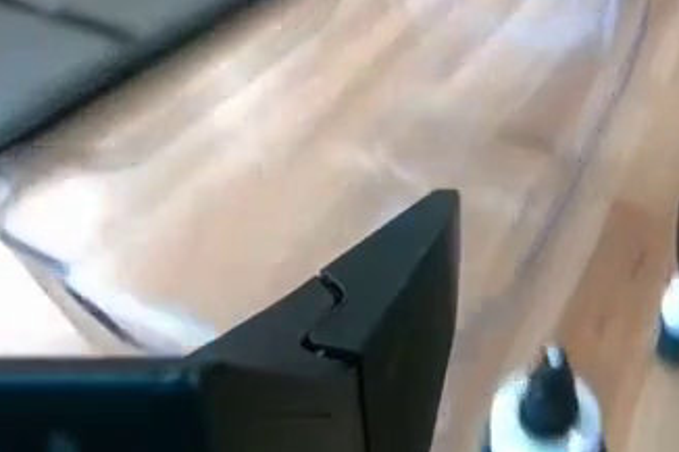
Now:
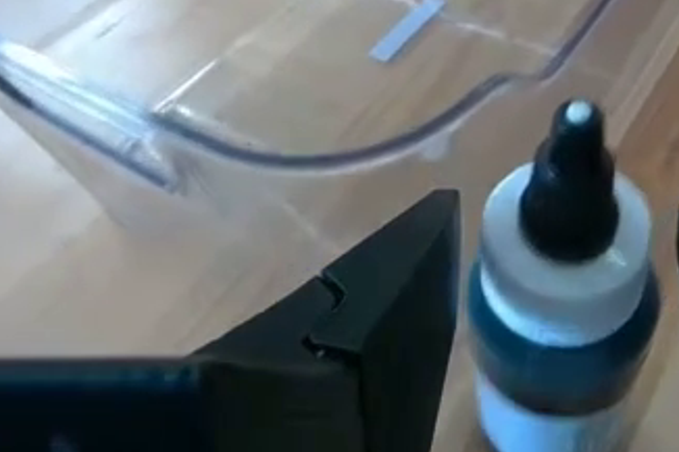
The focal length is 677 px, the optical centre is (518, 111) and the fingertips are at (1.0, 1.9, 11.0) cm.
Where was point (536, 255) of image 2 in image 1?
[530, 437]
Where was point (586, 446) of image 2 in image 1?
out of view
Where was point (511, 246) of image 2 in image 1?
[512, 434]
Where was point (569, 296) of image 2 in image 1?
out of view
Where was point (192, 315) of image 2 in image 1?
out of view
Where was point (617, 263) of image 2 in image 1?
[581, 439]
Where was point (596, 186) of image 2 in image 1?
[567, 399]
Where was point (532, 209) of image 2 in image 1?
[527, 413]
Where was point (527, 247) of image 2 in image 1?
[524, 433]
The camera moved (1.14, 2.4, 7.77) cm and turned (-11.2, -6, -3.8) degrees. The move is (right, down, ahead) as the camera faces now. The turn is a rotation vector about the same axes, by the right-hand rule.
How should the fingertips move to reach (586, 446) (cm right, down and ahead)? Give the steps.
In image 1: out of view, so can't triangulate
Estimated depth ≈ 14.5 cm
Right of the camera = (x - centre x) * depth / focal length = (586 - 518) * 14.5 / 677 = 1.5 cm
Down from the camera = (y - centre y) * depth / focal length = (446 - 111) * 14.5 / 677 = 7.2 cm
Offset = (right, down, depth) - fingertips = (1.5, 7.2, 14.5) - (1.0, 1.9, 11.0) = (0.5, 5.3, 3.5) cm
Between the fingers? no
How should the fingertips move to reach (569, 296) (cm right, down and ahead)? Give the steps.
In image 1: out of view, so can't triangulate
Estimated depth ≈ 10.6 cm
Right of the camera = (x - centre x) * depth / focal length = (569 - 518) * 10.6 / 677 = 0.8 cm
Down from the camera = (y - centre y) * depth / focal length = (296 - 111) * 10.6 / 677 = 2.9 cm
Offset = (right, down, depth) - fingertips = (0.8, 2.9, 10.6) - (1.0, 1.9, 11.0) = (-0.2, 1.0, -0.4) cm
Between the fingers? yes
